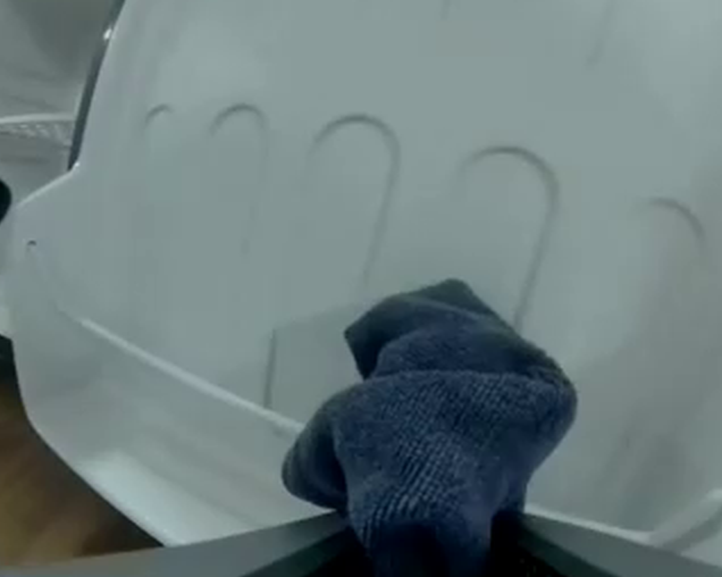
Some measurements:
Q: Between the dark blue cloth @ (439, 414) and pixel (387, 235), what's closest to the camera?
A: The dark blue cloth @ (439, 414) is closer.
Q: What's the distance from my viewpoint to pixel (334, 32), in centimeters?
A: Somewhere near 12.2 centimeters.
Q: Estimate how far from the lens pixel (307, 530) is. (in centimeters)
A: Its depth is about 7.6 centimeters.
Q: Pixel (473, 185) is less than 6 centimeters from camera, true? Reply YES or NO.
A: NO
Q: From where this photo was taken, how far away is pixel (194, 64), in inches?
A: That's 5.8 inches.
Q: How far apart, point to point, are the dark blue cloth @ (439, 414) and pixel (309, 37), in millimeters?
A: Around 144 millimeters, point to point.
